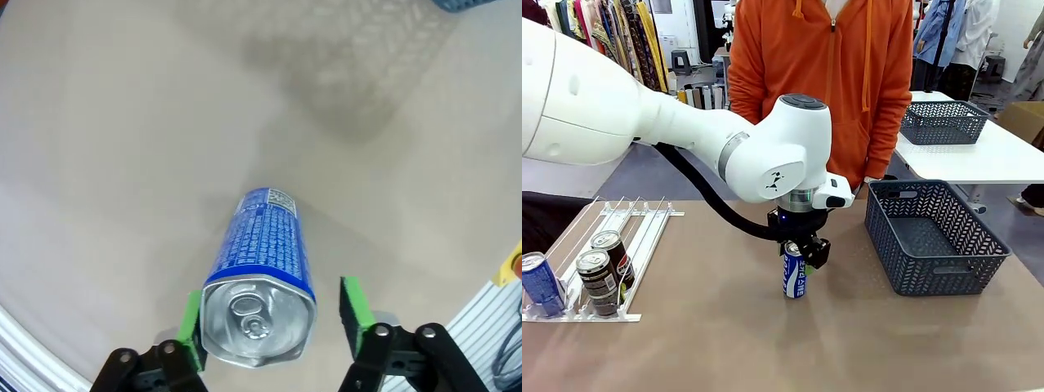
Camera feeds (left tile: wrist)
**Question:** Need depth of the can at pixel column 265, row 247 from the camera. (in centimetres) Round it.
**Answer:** 13 centimetres from the camera.

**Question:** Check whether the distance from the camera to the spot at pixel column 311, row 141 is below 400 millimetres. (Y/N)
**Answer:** Y

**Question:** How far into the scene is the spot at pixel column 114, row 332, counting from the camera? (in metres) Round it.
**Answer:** Estimated at 0.29 metres.

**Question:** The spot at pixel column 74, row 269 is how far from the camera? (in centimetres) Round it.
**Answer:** Depth: 27 centimetres.

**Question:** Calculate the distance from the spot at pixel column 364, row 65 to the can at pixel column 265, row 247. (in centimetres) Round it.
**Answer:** Somewhere around 16 centimetres.

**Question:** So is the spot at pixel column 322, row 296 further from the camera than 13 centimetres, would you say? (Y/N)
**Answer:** Y

